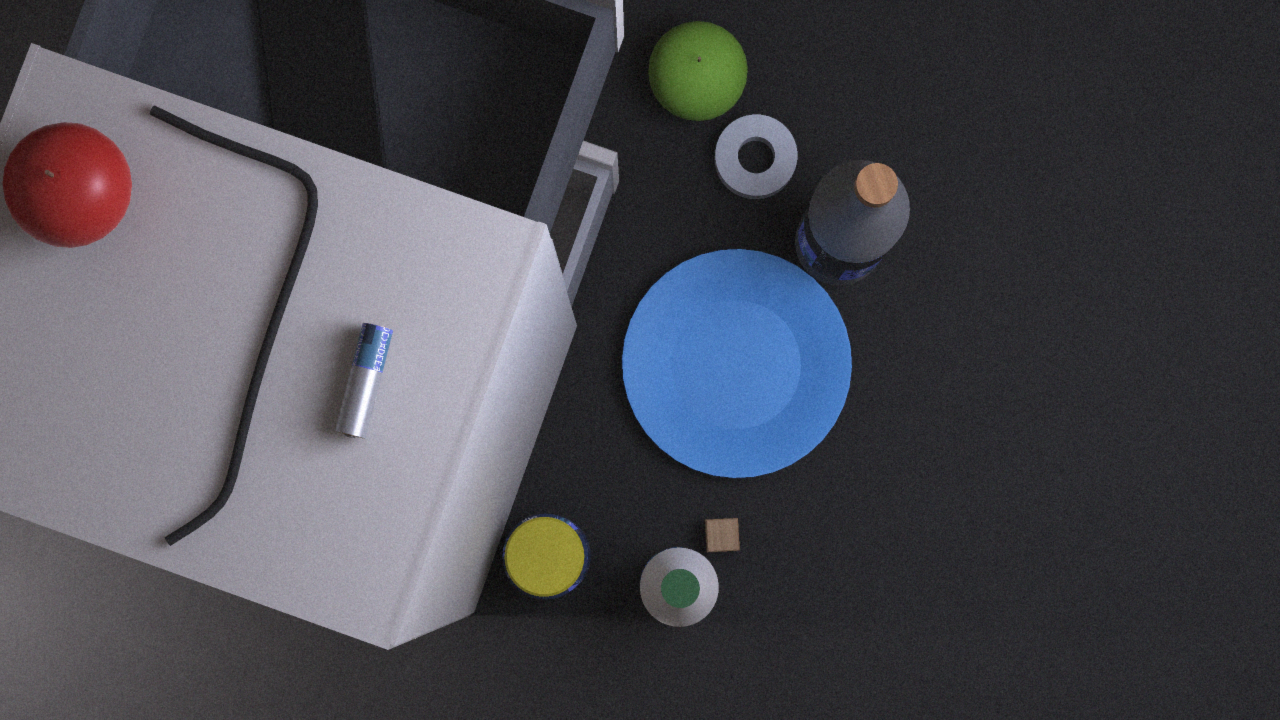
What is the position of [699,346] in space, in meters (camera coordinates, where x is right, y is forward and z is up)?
(0.051, 1.834, 0.012)

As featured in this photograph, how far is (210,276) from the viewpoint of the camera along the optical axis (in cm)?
125.1

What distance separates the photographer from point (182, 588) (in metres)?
1.820

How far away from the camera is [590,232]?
1.751 m

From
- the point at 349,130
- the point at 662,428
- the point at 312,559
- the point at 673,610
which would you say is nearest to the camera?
the point at 312,559

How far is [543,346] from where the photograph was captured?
155.2 cm

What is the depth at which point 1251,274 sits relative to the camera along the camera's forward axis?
6.045 feet

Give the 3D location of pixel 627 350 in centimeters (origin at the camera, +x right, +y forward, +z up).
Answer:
(-1.1, 181.7, 0.8)

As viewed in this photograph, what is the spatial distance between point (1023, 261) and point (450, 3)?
652mm

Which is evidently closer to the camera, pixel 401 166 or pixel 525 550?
pixel 401 166

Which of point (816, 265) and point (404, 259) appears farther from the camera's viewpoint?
point (816, 265)

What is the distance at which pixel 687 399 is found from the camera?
1830mm

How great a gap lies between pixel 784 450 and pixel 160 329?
0.700 metres

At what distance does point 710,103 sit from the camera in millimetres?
1792

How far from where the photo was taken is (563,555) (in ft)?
5.588

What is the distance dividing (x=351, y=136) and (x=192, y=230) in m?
0.174

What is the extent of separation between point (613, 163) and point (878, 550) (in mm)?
407
